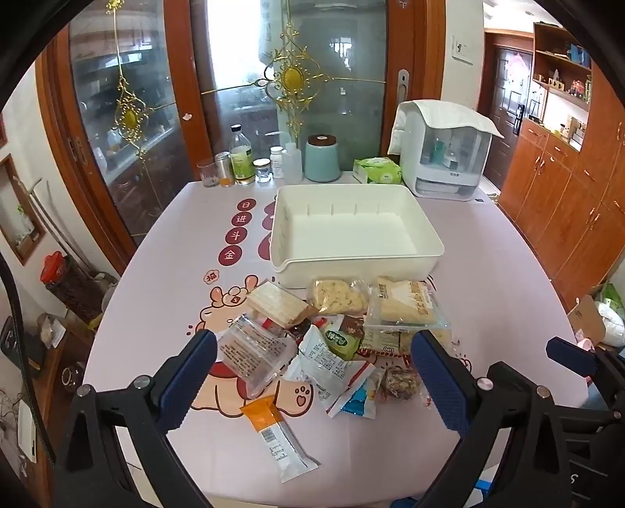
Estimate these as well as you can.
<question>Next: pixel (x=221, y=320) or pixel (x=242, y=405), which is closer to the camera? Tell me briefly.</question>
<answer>Looks like pixel (x=242, y=405).</answer>
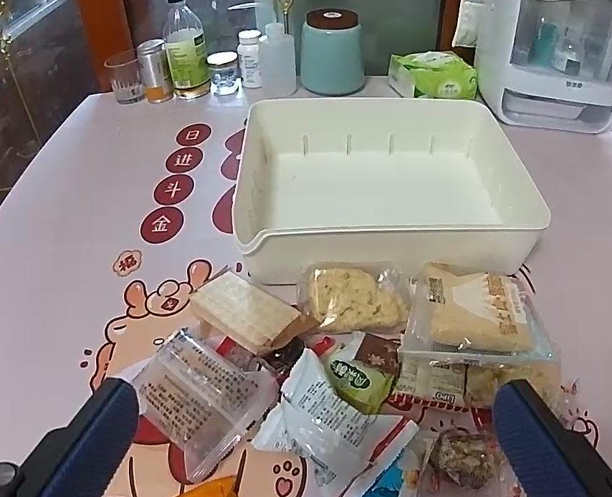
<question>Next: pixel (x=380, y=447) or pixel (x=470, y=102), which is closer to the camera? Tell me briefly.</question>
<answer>Looks like pixel (x=380, y=447).</answer>
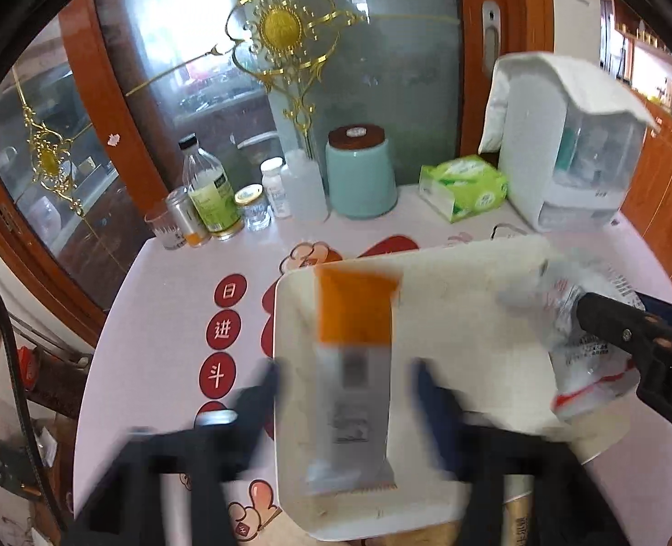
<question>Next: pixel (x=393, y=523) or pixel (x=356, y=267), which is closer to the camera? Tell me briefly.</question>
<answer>Looks like pixel (x=393, y=523).</answer>
